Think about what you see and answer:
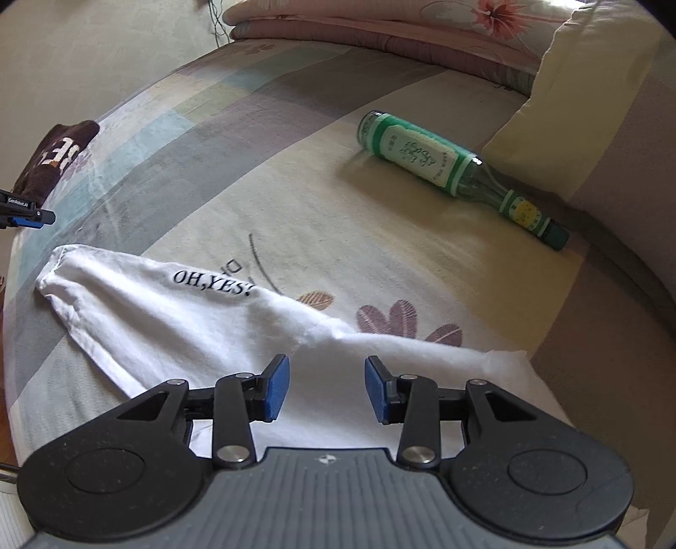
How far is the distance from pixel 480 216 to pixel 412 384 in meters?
0.23

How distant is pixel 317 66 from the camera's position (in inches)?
20.25

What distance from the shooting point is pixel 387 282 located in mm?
248

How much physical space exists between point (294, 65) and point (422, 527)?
72.5 centimetres

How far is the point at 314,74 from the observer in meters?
0.49

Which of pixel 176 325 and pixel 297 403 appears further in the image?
pixel 176 325

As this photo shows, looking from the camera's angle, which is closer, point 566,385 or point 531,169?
point 566,385

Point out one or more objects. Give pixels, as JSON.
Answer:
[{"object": "pale yellow pillow", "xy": [587, 105]}]

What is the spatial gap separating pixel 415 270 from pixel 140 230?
0.32 meters

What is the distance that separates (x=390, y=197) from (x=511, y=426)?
0.869ft

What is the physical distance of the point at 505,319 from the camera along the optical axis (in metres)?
0.21

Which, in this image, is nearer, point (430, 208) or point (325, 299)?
point (325, 299)

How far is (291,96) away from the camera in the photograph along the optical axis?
450 millimetres

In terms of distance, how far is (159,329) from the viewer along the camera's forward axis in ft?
0.85

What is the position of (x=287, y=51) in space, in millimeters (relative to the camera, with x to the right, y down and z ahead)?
(-100, -600, 620)

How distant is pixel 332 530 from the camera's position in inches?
1.43

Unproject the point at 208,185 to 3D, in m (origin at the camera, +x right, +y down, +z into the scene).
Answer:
(-0.145, -0.129, 0.353)

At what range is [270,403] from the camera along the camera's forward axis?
0.10 m
